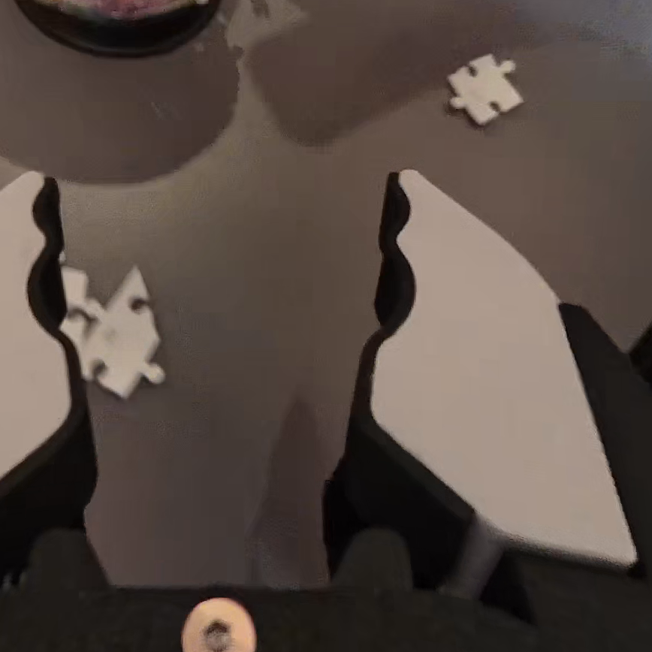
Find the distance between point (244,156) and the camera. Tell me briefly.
Approximately 9.2 in.
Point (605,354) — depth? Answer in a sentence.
Point (605,354) sits about 3.5 in away.
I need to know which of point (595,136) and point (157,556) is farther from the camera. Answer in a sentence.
Point (595,136), it's more distant.
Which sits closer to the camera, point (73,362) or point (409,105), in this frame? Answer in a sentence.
Point (73,362) is the nearer one.
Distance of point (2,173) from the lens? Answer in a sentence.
I'd say 7.8 in.
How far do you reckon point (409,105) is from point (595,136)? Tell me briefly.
Straight line: 3.6 in.
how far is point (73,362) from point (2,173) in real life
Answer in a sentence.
They're about 6.3 in apart.
